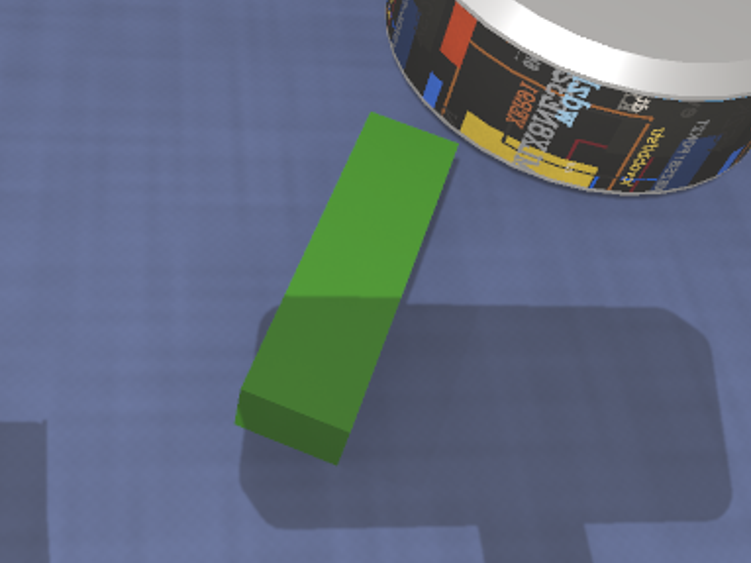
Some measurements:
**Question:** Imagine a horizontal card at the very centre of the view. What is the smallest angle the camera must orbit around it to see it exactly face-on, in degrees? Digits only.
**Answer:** 36

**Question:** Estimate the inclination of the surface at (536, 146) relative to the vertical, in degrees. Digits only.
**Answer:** 0

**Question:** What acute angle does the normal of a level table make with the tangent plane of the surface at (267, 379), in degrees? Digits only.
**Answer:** 90

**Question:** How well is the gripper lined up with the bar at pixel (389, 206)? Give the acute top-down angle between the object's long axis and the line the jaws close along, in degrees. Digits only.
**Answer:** 70

